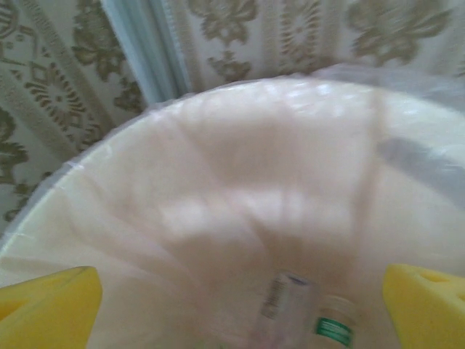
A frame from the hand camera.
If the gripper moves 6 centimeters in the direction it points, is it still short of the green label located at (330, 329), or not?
Yes

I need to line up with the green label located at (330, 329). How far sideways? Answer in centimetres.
right by 10.2

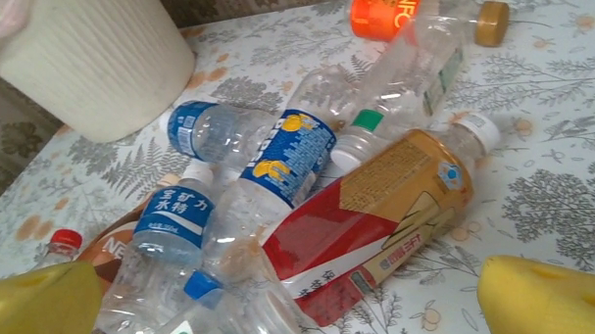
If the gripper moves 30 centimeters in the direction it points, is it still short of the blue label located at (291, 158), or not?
No

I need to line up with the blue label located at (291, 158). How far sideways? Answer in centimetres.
right by 0.6

